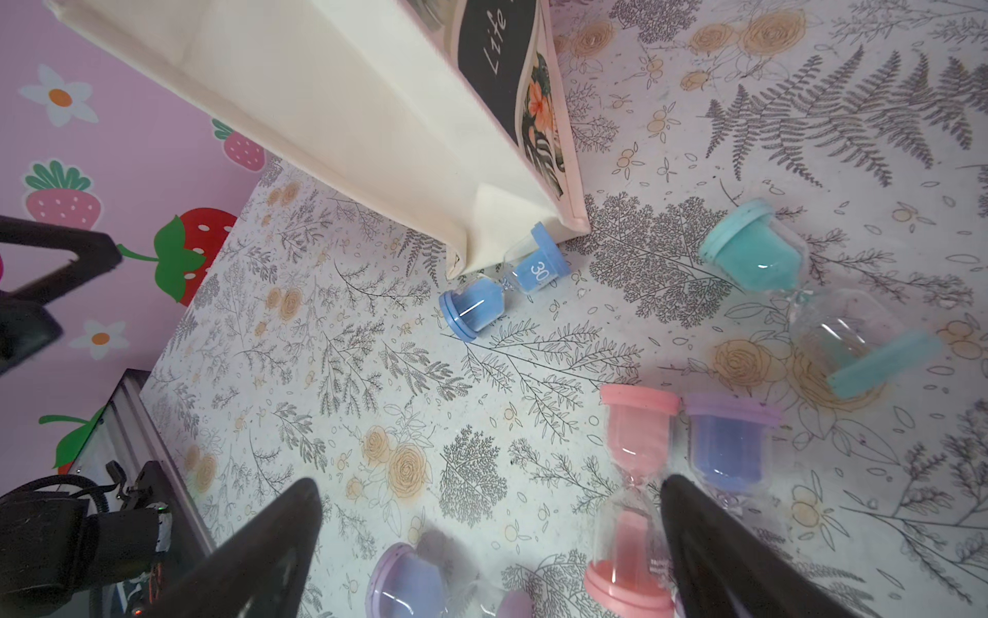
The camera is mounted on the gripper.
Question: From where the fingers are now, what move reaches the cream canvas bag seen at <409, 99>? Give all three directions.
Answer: left by 4.5 cm, up by 9.6 cm, forward by 15.7 cm

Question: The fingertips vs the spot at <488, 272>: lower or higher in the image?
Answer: lower

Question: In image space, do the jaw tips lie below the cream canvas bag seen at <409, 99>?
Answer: yes

